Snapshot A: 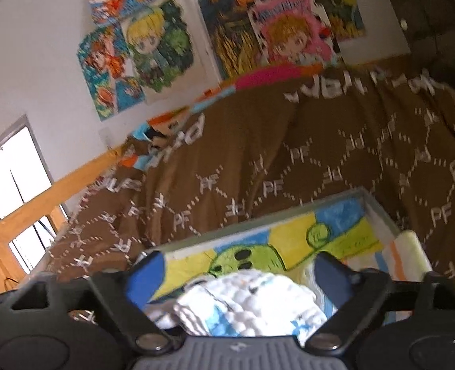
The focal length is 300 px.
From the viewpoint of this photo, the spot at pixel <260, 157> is 50.0 centimeters away.
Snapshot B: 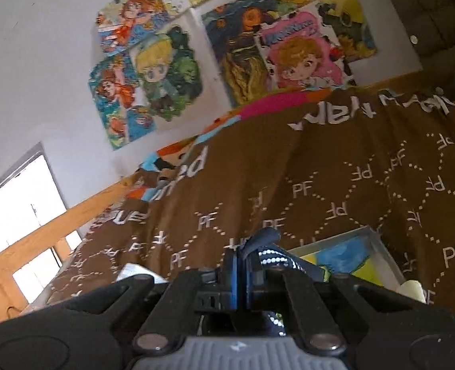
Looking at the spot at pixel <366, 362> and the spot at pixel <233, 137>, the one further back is the spot at pixel <233, 137>.
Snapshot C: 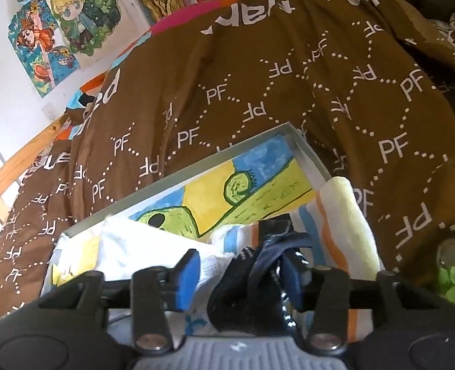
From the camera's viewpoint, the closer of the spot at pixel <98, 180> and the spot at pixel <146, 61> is the spot at pixel <98, 180>.
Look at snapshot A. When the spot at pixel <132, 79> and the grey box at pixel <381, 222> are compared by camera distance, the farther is the spot at pixel <132, 79>.
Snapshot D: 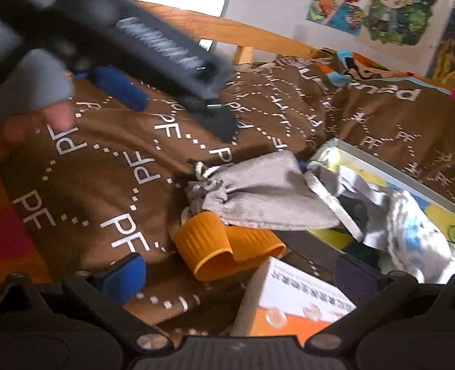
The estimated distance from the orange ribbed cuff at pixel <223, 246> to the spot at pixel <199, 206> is 4.6 centimeters.
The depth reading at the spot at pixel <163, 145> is 27.6 centimeters.
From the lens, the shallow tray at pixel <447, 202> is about 39.6 centimeters away.
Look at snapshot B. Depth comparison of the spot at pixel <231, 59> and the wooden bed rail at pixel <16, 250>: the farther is the spot at pixel <231, 59>.
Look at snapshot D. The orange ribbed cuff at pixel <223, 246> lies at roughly 21.2 centimeters from the camera.
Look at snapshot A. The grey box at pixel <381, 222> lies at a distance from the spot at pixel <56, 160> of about 144.1 centimeters.
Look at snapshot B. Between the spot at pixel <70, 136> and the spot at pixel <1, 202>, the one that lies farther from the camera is the spot at pixel <1, 202>.
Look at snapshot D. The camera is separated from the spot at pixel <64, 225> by 19.7 centimeters.
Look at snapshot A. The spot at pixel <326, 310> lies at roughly 25.4 centimeters from the camera.
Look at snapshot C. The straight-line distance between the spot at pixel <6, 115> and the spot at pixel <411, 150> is 146.3 centimeters.
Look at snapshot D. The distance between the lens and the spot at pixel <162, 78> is 10.8 centimeters.
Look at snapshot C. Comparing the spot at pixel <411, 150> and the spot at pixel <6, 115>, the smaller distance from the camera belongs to the spot at pixel <411, 150>.
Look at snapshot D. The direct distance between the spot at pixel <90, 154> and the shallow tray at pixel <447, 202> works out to 51.5 centimeters.
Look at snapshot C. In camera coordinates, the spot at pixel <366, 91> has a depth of 29.1 centimeters.
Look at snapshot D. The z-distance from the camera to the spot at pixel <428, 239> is 26.6 centimeters.
